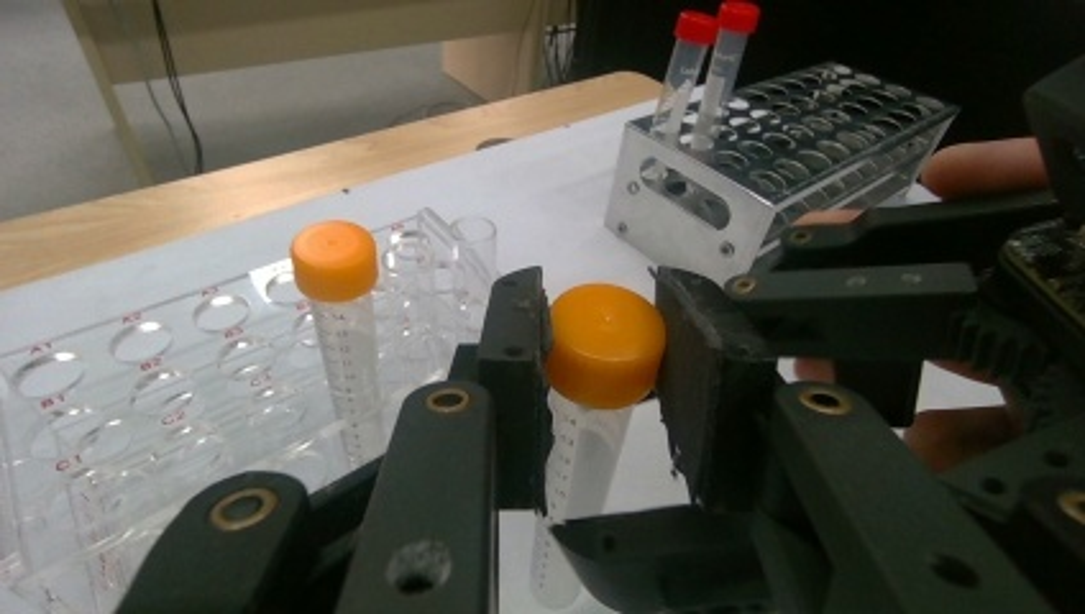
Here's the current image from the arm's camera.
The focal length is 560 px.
Width-wise, the orange cap at pixel 333,249 comes in at 1.9 cm.
The Euclidean distance from the orange cap at pixel 333,249 to the orange-capped tube at pixel 605,356 measures 8.2 cm.
